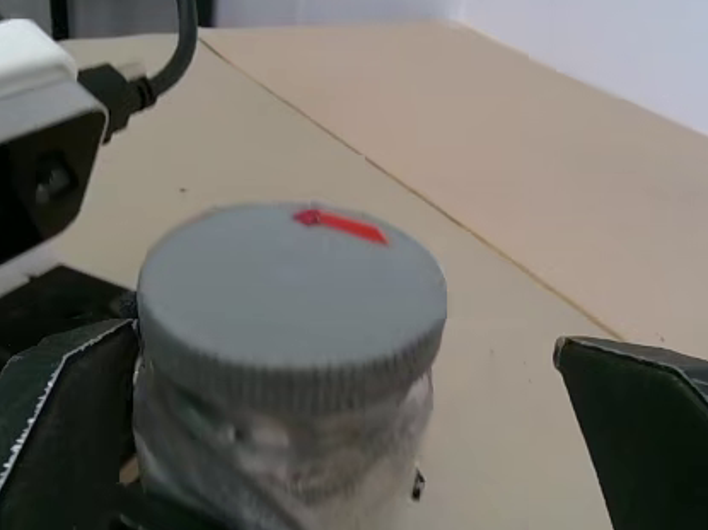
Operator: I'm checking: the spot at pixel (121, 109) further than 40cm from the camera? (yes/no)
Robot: no
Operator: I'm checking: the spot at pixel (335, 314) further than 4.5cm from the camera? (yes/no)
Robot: yes
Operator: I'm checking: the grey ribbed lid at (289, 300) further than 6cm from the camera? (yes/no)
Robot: yes
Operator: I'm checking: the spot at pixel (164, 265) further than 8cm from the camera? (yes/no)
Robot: yes
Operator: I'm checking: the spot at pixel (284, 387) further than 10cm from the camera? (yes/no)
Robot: no
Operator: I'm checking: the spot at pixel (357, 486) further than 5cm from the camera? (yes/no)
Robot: yes
